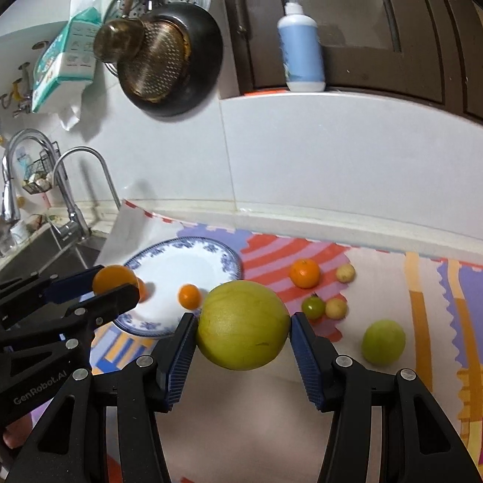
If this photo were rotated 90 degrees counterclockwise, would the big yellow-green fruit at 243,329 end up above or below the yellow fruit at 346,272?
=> below
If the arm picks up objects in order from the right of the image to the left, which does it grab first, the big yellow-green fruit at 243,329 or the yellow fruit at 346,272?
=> the yellow fruit
